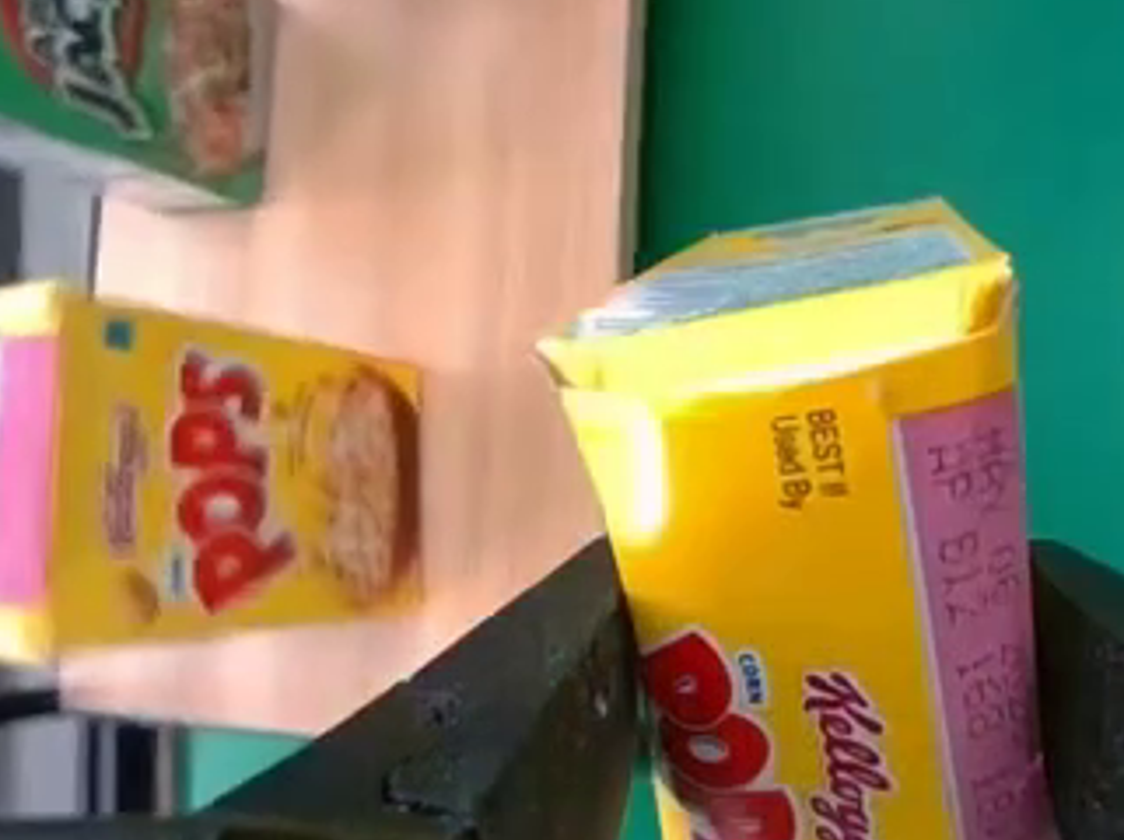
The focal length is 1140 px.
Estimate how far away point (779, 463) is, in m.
0.087
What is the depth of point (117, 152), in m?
0.313
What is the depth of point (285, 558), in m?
0.279
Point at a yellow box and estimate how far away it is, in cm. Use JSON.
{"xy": [169, 498], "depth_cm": 24.9}
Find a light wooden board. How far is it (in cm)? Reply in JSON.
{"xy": [432, 236], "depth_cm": 34.4}
